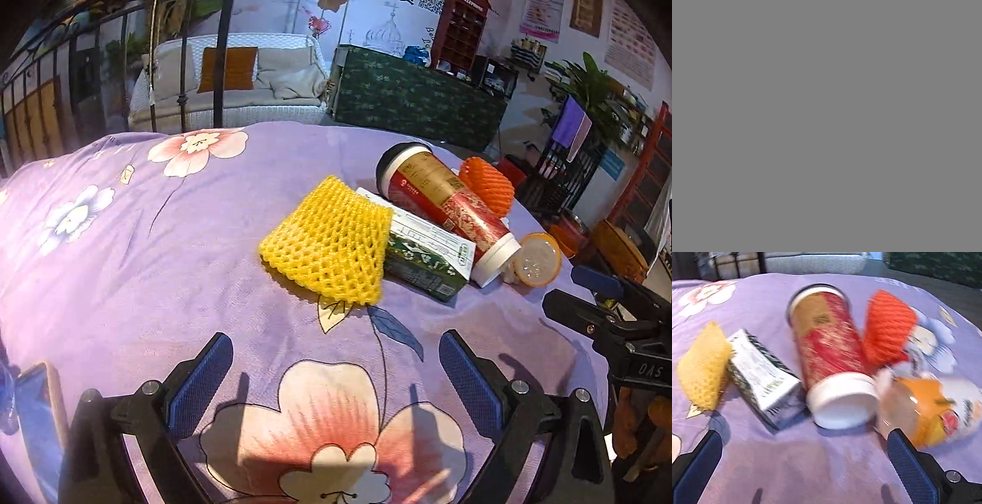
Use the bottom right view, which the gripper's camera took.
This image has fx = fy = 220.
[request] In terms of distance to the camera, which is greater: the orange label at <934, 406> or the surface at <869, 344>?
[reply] The surface at <869, 344>
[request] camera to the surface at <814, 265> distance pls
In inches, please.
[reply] 48.0 in
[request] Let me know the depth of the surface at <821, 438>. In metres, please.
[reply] 0.202 m
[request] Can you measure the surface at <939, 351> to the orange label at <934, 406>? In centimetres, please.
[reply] 18.7 cm
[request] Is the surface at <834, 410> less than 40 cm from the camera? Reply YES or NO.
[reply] YES
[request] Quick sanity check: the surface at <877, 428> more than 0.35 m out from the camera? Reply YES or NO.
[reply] NO
